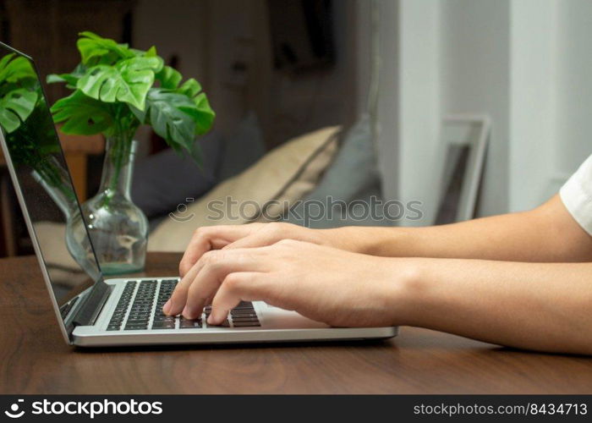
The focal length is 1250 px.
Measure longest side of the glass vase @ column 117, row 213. 0.5 feet
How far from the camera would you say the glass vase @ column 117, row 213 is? 4.3 feet
